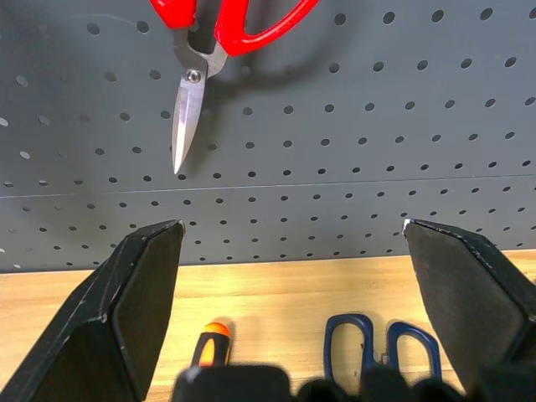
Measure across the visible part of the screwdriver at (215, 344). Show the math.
Physical span ≈ 2.7 cm
Endpoints: (197, 342), (231, 347)
Apparent span = √((231 - 197)² + (347 - 342)²) = 34 px
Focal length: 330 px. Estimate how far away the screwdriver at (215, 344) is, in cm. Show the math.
Distance from the camera = focal length × physical span / apparent span = 330 × 2.7 / 34 = 26.2 cm
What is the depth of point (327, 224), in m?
0.292
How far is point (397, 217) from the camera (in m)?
0.287
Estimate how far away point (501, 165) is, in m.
0.244
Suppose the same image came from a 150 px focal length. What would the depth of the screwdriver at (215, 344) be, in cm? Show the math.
Distance from the camera = focal length × physical span / apparent span = 150 × 2.7 / 34 = 11.9 cm
